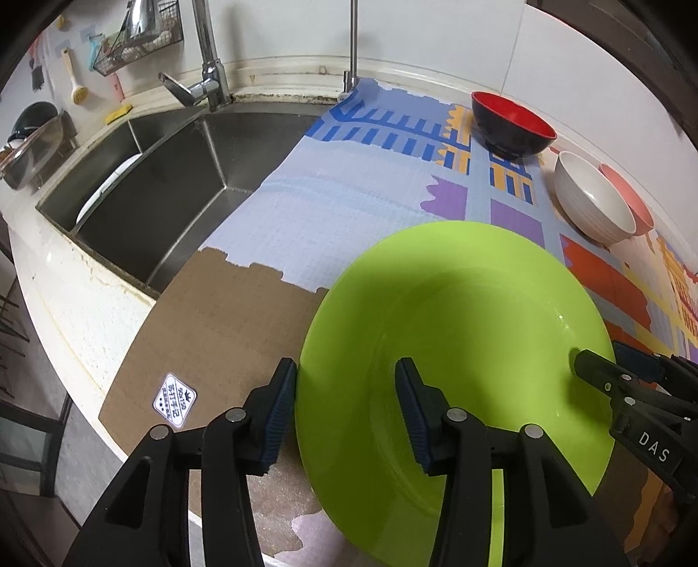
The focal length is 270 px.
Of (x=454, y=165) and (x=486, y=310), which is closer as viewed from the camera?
(x=486, y=310)

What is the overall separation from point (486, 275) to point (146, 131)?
0.840m

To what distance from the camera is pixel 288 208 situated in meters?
0.200

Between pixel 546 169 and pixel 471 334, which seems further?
pixel 546 169

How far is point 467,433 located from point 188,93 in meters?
0.512

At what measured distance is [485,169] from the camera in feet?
0.785

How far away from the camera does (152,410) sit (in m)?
0.120

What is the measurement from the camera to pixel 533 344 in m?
0.139

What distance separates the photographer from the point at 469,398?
0.415 ft

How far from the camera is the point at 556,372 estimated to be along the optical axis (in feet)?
0.424

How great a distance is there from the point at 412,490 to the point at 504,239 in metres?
0.161

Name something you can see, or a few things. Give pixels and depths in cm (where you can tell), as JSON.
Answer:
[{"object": "lime-green plate", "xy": [458, 349], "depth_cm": 14.1}, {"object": "white plate", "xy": [104, 188]}, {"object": "steel sink", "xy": [175, 188], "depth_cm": 38.4}]

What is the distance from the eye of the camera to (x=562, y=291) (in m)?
0.144

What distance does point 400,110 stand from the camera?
0.988ft

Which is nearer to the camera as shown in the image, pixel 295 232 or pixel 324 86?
pixel 295 232

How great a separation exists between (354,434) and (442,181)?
0.220m

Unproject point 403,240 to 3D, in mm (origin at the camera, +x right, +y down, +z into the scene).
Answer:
(34, -33, 152)

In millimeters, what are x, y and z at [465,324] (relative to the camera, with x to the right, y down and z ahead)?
(71, 17, 147)
